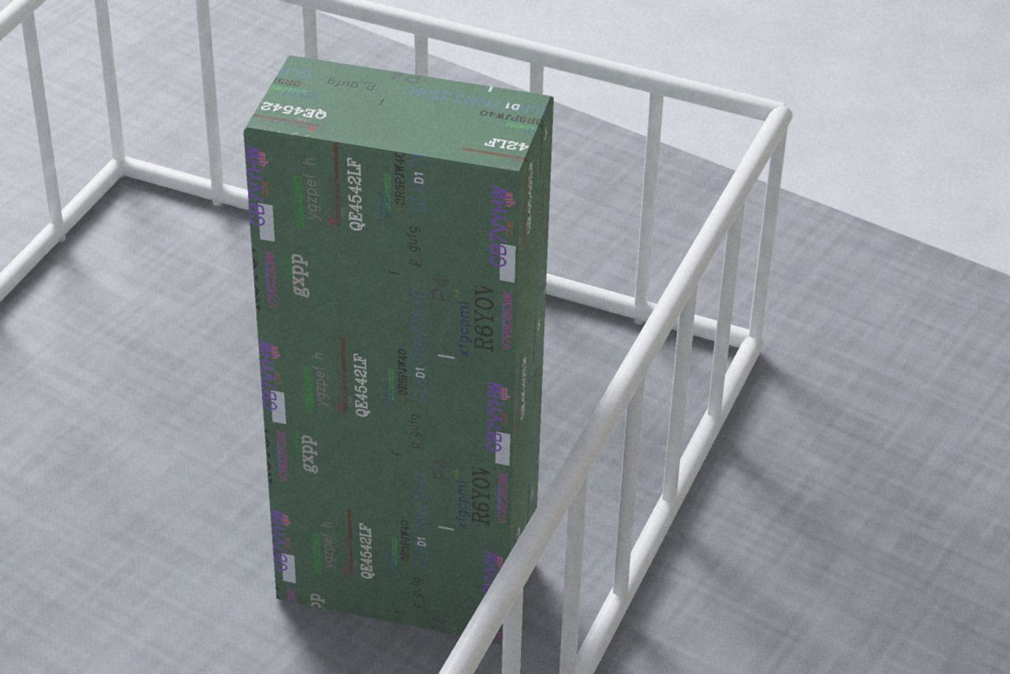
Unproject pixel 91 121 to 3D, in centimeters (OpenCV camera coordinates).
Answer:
(-17.7, -9.3, 92.9)

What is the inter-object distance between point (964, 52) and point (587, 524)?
157.6 centimetres

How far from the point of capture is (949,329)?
0.834 m

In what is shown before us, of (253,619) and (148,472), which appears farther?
(148,472)

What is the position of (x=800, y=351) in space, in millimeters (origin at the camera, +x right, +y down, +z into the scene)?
(112, 6, 822)

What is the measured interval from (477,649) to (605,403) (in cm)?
10.1

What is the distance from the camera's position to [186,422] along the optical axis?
30.89 inches

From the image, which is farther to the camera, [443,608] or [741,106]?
[741,106]

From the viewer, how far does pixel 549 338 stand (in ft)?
2.706

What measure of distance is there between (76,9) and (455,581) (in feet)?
1.391

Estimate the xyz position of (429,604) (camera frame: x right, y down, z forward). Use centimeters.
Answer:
(-2.4, 8.7, 70.1)

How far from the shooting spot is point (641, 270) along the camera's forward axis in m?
0.815

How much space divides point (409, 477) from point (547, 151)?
0.381 ft

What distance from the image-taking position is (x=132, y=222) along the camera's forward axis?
87.5 cm

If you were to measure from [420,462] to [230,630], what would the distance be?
3.87 inches

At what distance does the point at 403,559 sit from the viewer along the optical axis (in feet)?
2.266

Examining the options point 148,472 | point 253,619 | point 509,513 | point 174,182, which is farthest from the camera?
point 174,182

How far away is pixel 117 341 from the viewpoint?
81.9cm

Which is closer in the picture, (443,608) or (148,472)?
(443,608)

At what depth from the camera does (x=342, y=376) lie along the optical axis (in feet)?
2.122

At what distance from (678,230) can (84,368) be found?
24.4 cm

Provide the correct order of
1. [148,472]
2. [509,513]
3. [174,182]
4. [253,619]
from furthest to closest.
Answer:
[174,182]
[148,472]
[253,619]
[509,513]

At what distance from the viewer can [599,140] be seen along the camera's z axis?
3.038 ft
